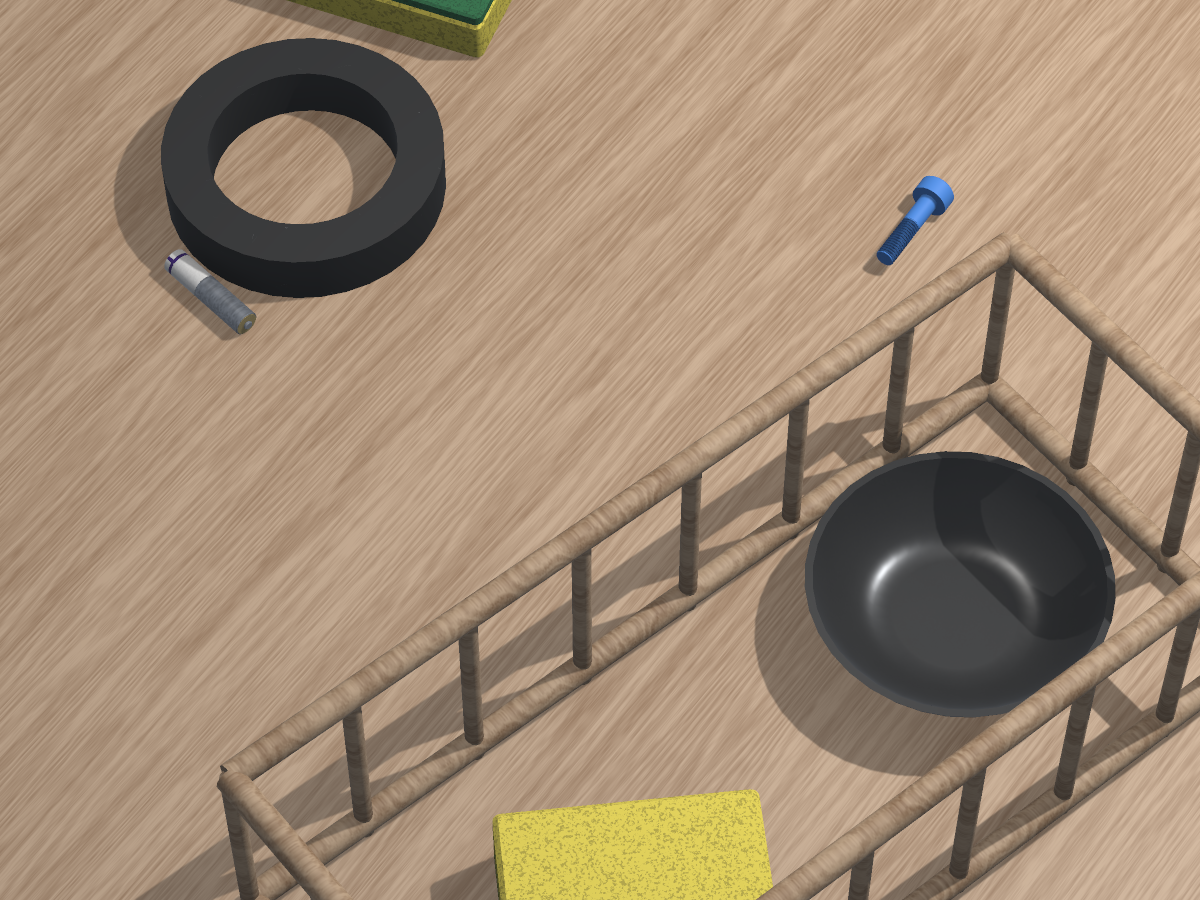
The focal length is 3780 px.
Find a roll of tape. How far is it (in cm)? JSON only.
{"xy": [318, 245], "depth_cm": 148.3}
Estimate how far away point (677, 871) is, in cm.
132.4
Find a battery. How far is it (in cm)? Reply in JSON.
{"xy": [210, 291], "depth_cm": 148.8}
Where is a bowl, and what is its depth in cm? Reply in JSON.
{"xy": [958, 582], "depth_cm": 142.2}
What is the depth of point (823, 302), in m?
1.497
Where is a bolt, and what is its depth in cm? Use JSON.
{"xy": [926, 205], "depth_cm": 151.0}
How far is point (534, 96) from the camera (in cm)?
155.5
